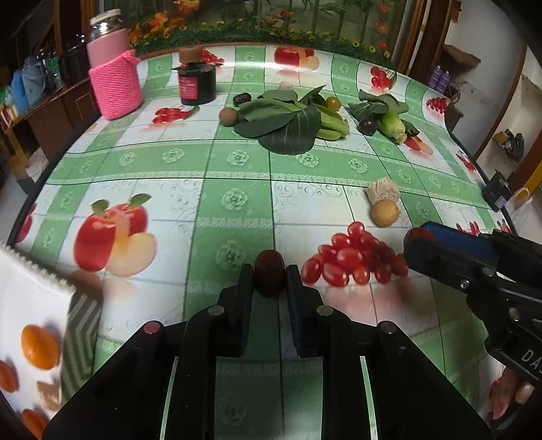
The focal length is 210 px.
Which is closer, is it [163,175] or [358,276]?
[358,276]

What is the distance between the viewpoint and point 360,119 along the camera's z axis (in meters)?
0.269

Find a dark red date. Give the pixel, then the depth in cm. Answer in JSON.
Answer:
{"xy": [269, 275], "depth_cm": 11.6}

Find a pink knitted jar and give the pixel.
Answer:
(114, 72)

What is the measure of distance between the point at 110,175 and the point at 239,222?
154mm

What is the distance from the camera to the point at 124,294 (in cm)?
11.1

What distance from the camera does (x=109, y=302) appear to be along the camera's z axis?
105 millimetres

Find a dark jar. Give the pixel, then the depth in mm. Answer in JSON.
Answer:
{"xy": [198, 82], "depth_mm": 234}

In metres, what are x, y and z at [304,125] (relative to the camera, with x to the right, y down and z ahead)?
(0.035, -0.099, 0.204)

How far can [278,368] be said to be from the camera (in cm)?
10.0

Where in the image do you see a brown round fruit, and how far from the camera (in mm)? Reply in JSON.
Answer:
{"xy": [228, 117], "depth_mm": 217}

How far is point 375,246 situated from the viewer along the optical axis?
0.154 meters

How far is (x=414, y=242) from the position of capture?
0.288ft

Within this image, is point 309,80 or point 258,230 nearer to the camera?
point 258,230

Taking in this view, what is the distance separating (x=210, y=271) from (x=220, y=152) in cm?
12.1

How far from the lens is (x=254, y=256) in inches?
5.50

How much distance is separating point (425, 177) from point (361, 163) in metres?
0.111

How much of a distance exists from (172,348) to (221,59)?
45.4 cm

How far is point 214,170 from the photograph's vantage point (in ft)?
0.600

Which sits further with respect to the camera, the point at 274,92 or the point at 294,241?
the point at 274,92

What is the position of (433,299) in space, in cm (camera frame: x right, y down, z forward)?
(13.9, 6.7, 13.0)
